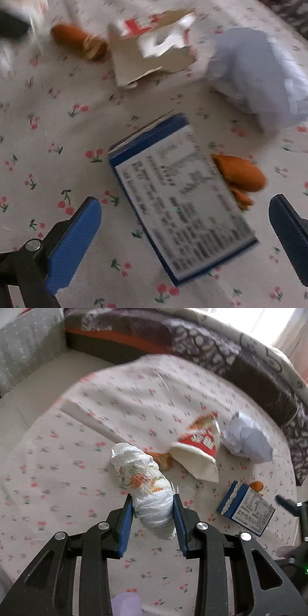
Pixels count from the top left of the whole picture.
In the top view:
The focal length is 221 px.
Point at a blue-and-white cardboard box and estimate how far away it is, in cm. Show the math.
Position in the image: (179, 206)
Opposite edges: (139, 220), (220, 174)
Size in pixels = sqrt((220 - 139)**2 + (220 - 174)**2) = 93 px
True size ~ 5.5 cm
Distance from the camera = focal length * true size / size in pixels = 221 * 5.5 / 93 = 13.1 cm
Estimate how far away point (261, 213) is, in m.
0.16
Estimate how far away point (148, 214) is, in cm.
12.2
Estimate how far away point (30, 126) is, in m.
0.15
